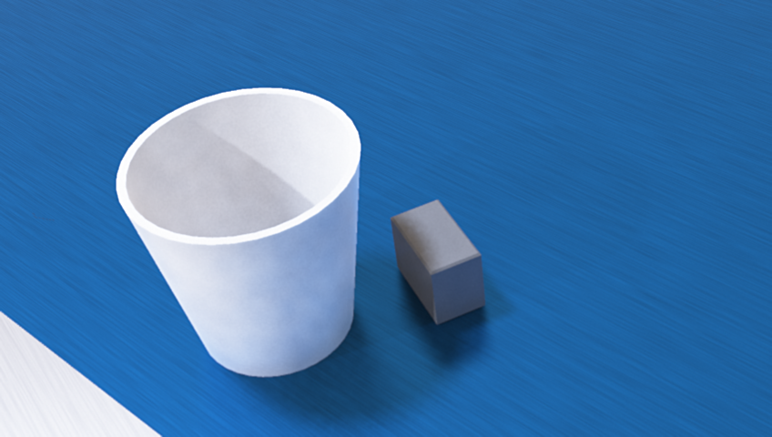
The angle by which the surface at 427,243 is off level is 0°.
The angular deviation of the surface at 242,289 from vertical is 9°.
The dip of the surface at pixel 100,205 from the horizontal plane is 0°.
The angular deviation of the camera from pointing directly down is 49°.
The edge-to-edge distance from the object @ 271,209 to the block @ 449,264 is 1.8 centimetres.
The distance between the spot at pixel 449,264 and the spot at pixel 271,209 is 8.0 centimetres.
